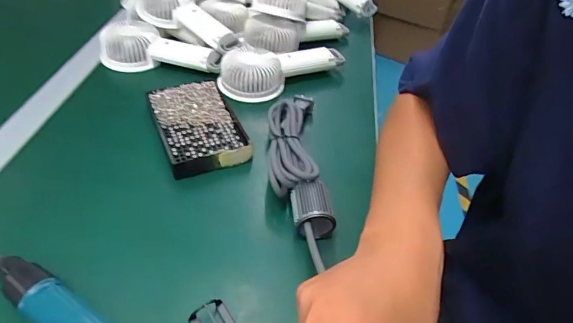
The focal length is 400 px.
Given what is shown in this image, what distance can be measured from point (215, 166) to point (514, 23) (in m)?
0.30

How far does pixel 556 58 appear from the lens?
229mm

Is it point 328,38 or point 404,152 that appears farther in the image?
point 328,38

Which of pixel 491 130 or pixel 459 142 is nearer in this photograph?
pixel 491 130

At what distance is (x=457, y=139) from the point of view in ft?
1.13

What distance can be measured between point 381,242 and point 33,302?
0.838 feet

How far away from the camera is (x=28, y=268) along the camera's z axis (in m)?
0.31

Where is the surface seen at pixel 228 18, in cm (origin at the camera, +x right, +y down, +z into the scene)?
(-8.9, -22.1, 61.4)

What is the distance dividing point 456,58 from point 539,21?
77mm

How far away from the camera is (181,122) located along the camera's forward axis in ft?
1.52

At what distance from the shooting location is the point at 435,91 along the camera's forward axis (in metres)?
0.34

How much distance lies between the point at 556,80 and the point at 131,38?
1.656ft

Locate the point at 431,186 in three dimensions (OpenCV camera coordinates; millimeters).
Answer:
(117, 20, 322)

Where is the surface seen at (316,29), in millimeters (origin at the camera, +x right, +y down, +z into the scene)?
(48, -211, 638)

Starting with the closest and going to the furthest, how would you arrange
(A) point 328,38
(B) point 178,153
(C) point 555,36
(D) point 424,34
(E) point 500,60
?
(C) point 555,36, (E) point 500,60, (B) point 178,153, (A) point 328,38, (D) point 424,34

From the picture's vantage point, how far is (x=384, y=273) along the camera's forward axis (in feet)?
0.81

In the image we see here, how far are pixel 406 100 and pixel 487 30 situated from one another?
13.0cm

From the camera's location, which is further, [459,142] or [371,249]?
[459,142]

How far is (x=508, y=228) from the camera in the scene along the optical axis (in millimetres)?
329

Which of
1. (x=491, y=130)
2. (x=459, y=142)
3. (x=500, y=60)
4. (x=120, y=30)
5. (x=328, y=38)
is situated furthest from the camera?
(x=328, y=38)

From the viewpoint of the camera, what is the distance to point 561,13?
0.718 feet

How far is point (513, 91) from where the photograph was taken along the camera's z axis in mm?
266
